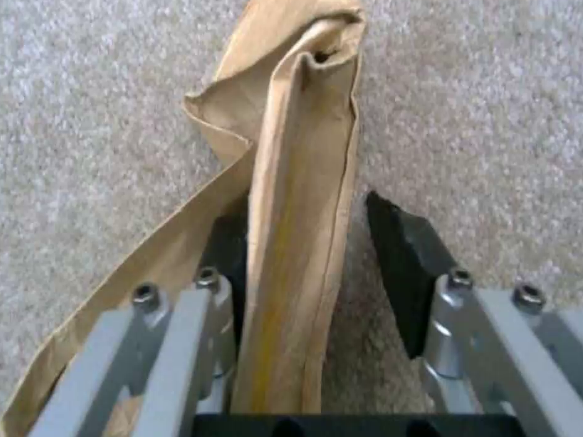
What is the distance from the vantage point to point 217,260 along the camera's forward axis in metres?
0.099

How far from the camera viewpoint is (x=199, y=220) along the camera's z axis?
0.136 metres

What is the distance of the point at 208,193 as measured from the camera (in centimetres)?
13.7

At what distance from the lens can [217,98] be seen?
0.144 meters

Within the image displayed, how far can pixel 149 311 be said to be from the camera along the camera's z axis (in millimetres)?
82
